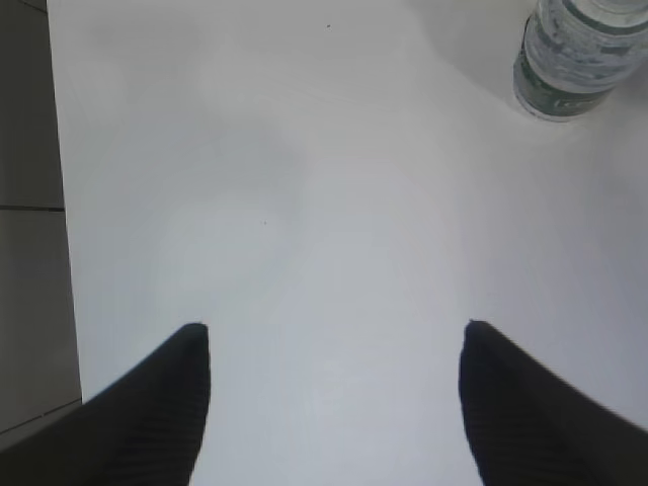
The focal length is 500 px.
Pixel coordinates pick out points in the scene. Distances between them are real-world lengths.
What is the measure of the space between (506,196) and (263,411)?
9.83 inches

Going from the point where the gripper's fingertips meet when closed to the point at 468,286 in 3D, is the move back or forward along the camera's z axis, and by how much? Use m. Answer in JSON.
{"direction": "forward", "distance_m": 0.237}

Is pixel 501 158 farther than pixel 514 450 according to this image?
Yes

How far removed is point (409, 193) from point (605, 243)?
0.438ft

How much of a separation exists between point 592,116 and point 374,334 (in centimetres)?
21.4

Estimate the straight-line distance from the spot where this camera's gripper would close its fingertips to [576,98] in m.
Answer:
0.232

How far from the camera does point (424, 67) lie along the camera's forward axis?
14.49 inches

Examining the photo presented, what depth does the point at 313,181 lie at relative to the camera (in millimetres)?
391

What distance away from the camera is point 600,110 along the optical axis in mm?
334

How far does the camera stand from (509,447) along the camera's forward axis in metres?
0.093

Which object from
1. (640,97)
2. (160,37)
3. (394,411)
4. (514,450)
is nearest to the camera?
(514,450)

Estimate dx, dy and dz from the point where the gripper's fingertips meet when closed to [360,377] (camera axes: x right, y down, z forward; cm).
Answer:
(2.6, 8.3, 25.9)

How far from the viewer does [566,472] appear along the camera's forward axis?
0.072 m

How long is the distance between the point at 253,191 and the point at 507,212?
195 millimetres

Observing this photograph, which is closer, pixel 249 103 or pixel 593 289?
pixel 593 289

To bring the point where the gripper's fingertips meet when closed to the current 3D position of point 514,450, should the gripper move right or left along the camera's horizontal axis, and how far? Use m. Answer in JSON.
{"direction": "right", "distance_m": 0.032}

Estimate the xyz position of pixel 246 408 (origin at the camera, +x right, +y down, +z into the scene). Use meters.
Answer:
(-0.063, 0.148, 0.406)

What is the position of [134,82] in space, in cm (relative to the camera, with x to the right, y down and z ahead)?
(-16.6, -12.6, 43.9)

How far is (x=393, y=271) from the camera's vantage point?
0.373m

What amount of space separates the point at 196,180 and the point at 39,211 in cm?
23.3

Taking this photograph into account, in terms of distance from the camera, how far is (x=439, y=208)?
363mm

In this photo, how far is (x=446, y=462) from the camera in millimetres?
360

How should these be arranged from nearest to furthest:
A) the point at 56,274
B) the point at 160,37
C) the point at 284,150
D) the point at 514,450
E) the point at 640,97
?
the point at 514,450, the point at 640,97, the point at 284,150, the point at 160,37, the point at 56,274

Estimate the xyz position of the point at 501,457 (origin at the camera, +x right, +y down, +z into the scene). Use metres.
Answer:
(0.034, 0.044, 0.096)

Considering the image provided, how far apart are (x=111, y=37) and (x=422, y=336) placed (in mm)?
368

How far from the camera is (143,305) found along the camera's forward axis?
43.5 cm
